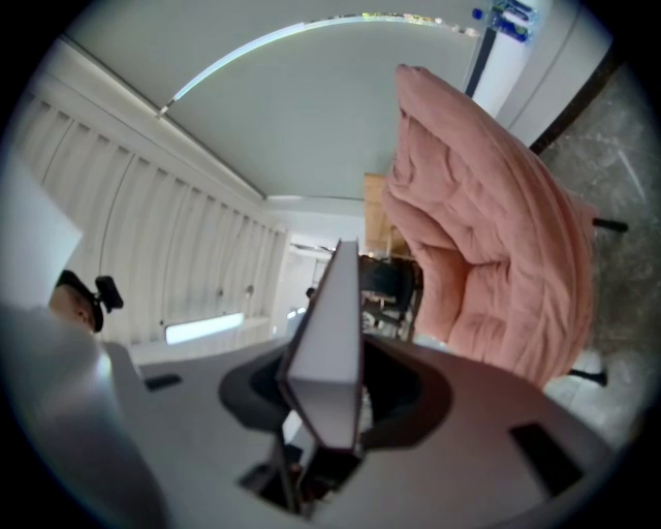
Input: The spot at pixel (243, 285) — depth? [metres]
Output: Around 2.438 m.
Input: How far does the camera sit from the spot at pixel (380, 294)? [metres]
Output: Around 1.898 m.
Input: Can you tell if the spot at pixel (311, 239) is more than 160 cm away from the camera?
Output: Yes.
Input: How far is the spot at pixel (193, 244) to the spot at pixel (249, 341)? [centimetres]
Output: Around 218.7 cm.
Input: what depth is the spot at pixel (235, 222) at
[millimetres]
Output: Around 2092 mm.
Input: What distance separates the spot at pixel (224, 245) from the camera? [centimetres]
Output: Around 195.9 cm.
